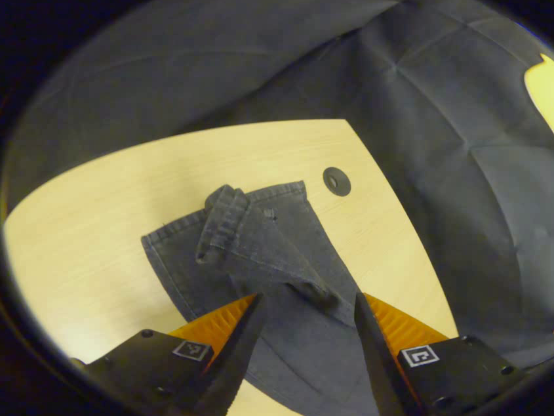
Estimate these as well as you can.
- I want to know how far the spot at pixel (324, 130) is from the camera.
- Approximately 458mm
- The black cloth wall near (447, 136) to the spot at pixel (193, 119), how far?
- Approximately 1107mm
- How far back from the lens is the black cloth wall near (447, 136)?
- Approximately 451mm
- What is the distance between the spot at pixel (165, 212) and the spot at pixel (227, 97), measured point to point?
- Approximately 924mm
